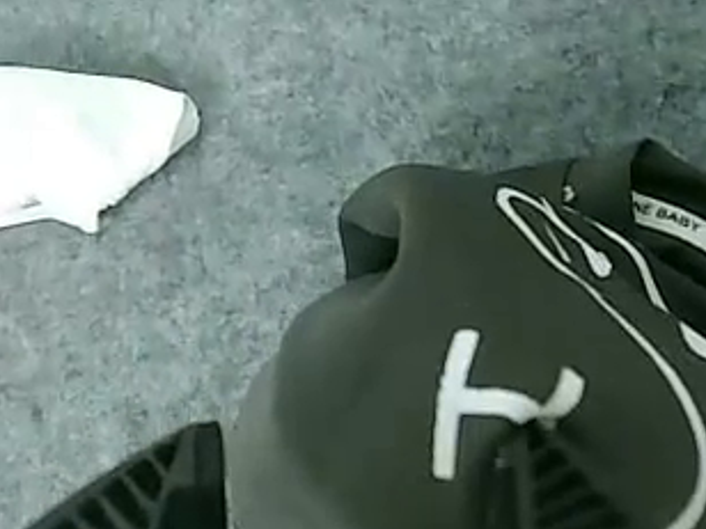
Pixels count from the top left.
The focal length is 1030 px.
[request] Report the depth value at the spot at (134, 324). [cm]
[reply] About 31.9 centimetres.
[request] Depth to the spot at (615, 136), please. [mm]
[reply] Close to 300 millimetres.
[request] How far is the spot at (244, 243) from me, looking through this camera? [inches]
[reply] It's roughly 12.4 inches from the lens.
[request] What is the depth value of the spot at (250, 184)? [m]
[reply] It's about 0.319 metres away.
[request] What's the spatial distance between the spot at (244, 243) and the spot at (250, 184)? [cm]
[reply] Best guess: 1.9 centimetres.
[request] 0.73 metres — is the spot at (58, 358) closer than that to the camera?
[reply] yep
